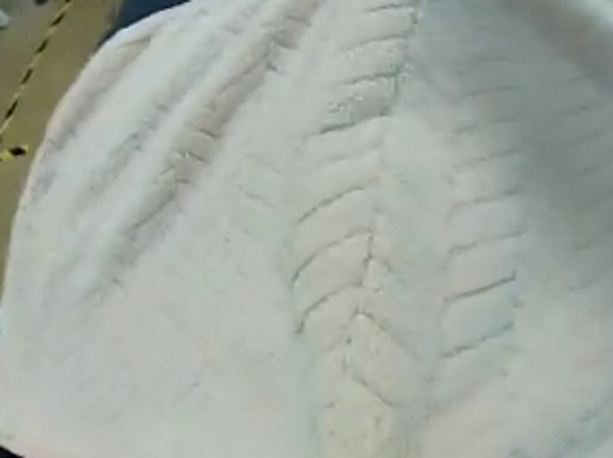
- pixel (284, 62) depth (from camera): 229 millimetres
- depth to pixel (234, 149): 221 millimetres
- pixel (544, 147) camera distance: 180 millimetres
